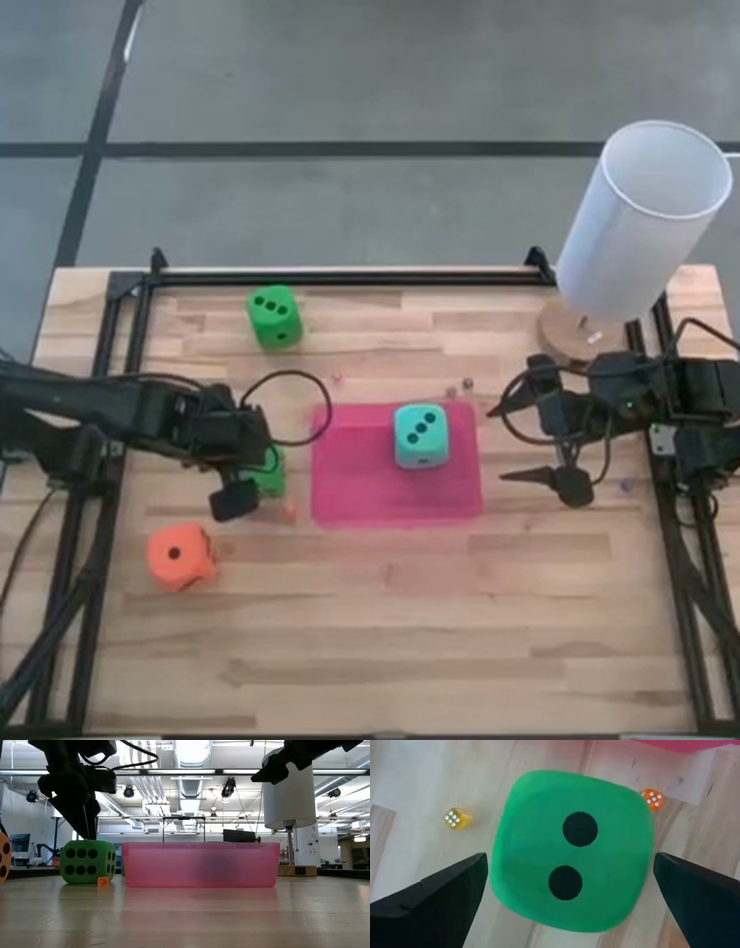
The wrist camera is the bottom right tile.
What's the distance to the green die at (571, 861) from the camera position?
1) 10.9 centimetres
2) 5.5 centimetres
1
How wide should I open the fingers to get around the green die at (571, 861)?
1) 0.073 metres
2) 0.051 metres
1
